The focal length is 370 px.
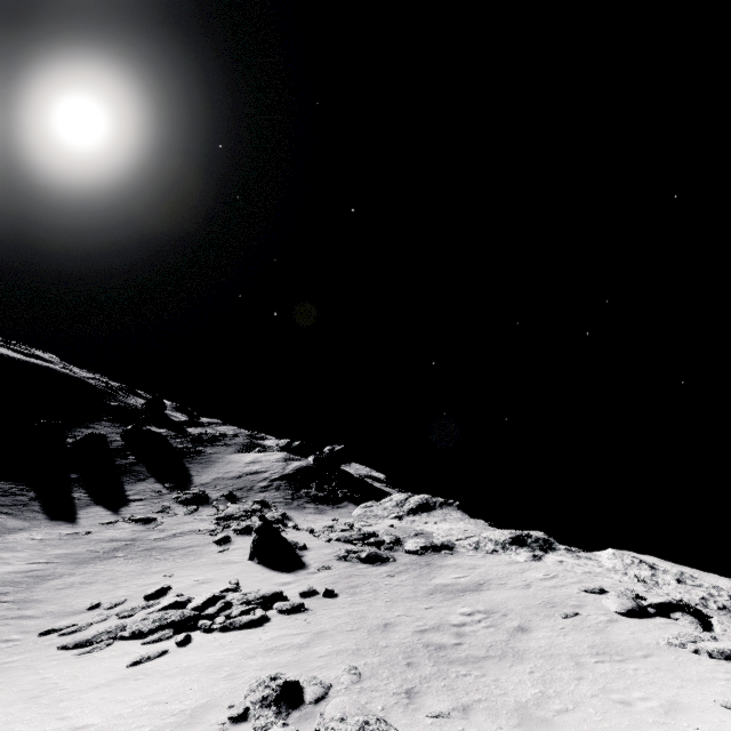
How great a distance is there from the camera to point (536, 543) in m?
22.0

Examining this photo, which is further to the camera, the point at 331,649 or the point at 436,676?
the point at 331,649

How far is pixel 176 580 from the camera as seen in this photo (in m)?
17.8

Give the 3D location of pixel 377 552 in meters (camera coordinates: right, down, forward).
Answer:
(0.67, 10.36, 20.28)

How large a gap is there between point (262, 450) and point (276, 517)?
20829mm

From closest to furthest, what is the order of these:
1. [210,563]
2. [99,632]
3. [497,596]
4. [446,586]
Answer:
[99,632] < [497,596] < [446,586] < [210,563]

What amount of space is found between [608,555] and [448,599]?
11.2m

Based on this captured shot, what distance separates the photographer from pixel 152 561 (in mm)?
20953

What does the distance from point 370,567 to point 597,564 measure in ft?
39.7

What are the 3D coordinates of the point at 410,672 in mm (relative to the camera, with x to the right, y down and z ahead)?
(1080, 7342, 8750)

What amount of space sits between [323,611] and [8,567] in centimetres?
1758

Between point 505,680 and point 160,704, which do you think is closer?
point 160,704

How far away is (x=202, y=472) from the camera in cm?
3916

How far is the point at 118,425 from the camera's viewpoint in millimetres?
49688

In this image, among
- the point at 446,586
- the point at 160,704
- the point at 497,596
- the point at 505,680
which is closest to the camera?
the point at 160,704

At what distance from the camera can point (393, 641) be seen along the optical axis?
10492mm

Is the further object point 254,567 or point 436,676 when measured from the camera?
point 254,567

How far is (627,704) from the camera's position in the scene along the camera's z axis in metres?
7.66

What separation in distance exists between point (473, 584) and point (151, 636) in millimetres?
12519

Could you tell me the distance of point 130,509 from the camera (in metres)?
29.2

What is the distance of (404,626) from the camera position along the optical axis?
11672 mm

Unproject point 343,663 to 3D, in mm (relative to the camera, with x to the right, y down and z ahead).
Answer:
(-555, 7409, 9102)

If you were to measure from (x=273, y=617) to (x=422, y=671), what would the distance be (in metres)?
6.30
